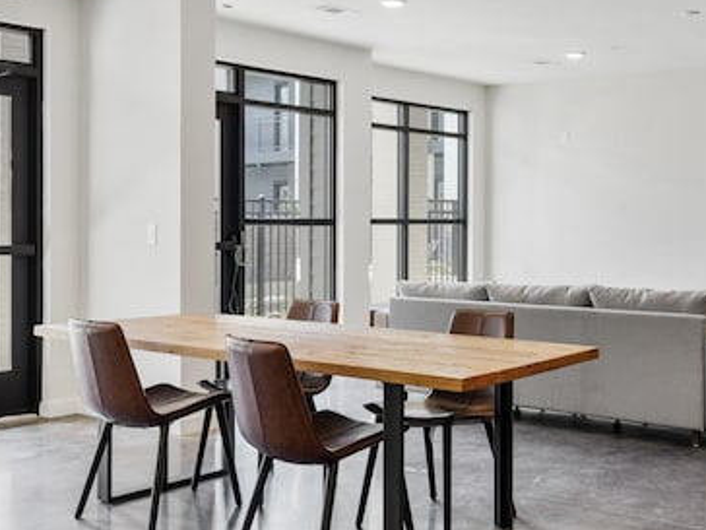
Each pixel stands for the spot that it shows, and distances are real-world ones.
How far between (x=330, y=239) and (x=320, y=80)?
4.46 ft

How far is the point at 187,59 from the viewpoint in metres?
5.80

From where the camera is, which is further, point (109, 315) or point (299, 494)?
point (109, 315)

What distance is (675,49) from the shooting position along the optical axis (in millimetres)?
8060

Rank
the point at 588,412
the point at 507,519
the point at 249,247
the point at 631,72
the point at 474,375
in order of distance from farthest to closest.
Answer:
the point at 631,72
the point at 249,247
the point at 588,412
the point at 507,519
the point at 474,375

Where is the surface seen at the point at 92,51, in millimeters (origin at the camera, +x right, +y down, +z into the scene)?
(-1644, -1357, 6340)

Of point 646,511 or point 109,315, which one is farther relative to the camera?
point 109,315

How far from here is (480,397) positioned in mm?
4265

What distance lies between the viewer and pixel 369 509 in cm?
421

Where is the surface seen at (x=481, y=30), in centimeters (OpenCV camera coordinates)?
(100, -183, 748)

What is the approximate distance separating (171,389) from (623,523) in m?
2.05

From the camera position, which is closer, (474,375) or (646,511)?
(474,375)

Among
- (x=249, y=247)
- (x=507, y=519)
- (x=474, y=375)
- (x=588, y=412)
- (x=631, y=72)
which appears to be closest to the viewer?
(x=474, y=375)

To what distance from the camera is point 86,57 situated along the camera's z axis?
6.38m

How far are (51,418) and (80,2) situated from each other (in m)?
2.63

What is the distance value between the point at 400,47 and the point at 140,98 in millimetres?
2985

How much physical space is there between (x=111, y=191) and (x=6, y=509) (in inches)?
94.5

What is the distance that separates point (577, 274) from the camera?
989cm

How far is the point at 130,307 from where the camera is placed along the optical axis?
20.2 feet

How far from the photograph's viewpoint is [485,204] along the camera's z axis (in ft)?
34.7

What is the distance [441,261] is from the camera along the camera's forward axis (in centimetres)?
1025

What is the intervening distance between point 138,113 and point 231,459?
101 inches

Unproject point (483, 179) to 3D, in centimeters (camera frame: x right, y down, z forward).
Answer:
(144, -94, 1056)
